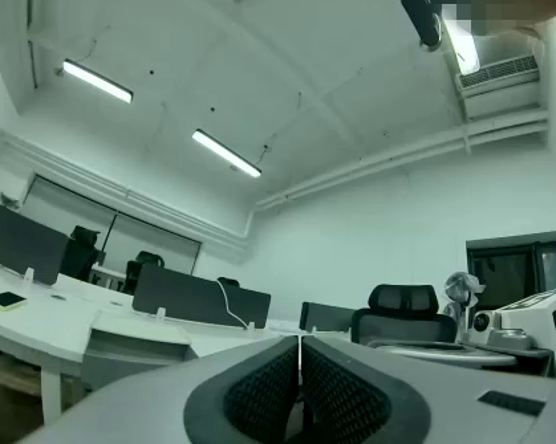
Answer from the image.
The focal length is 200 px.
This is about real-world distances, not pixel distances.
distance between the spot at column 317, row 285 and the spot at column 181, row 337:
2.48 m
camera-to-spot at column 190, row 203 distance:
3.79 m
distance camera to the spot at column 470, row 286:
0.78 m
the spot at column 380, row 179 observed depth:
2.66 m
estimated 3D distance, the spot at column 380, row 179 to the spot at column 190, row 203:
3.37 m
